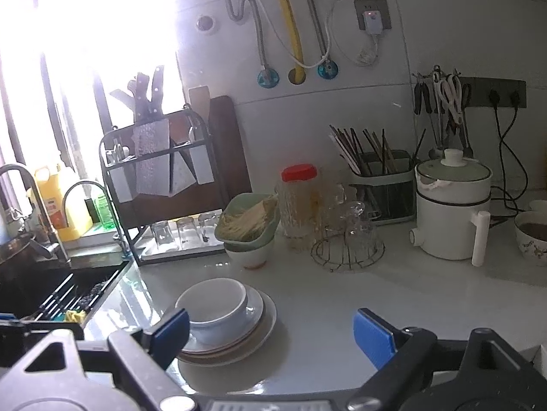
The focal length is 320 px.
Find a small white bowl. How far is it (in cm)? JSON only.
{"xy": [249, 259], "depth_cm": 69.2}
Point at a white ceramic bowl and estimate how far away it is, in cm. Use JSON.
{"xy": [542, 253], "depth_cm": 47.4}
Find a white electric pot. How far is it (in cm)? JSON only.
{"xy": [454, 185], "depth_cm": 53.0}
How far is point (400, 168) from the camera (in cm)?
77.2
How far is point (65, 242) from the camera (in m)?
1.034
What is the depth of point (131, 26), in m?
0.738
